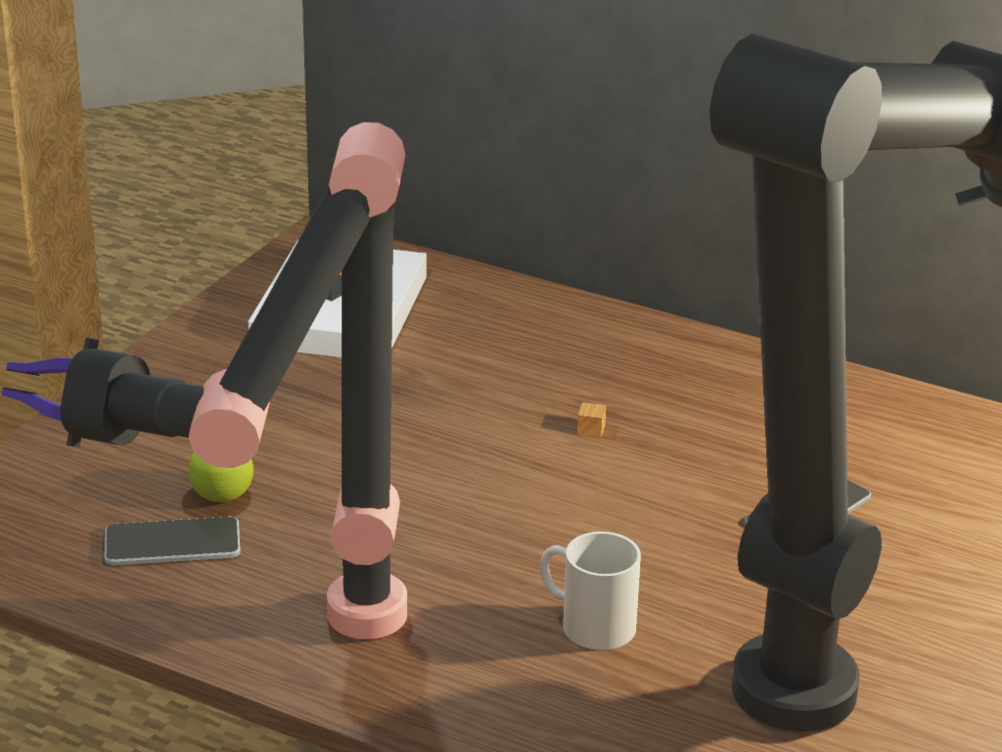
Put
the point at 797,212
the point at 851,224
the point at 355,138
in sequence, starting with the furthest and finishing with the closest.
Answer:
the point at 851,224 → the point at 355,138 → the point at 797,212

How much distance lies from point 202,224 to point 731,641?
9.996ft

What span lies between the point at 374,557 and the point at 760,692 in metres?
0.427

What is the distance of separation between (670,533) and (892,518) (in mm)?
267

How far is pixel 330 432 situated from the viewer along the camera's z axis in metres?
2.708

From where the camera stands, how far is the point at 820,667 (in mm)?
2235

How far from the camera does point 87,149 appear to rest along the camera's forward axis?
5.524 metres

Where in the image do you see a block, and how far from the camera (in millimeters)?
(591,420), 2697 millimeters

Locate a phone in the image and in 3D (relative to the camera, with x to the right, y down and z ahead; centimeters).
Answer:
[171,540], at (-37.6, 18.8, 249.3)

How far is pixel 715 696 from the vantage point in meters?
2.287

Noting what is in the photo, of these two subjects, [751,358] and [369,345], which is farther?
[751,358]

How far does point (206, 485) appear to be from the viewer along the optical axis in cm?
253.7

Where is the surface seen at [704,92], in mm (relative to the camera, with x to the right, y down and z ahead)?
(263, -367, 2826)

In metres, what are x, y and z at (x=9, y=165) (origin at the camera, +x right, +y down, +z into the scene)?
(-0.817, -0.349, 3.624)

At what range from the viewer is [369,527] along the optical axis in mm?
2285

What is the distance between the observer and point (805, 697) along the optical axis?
2.234 m

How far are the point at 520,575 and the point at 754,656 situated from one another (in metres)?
0.308

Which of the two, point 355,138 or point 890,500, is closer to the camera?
point 355,138

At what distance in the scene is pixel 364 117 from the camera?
3.109 meters
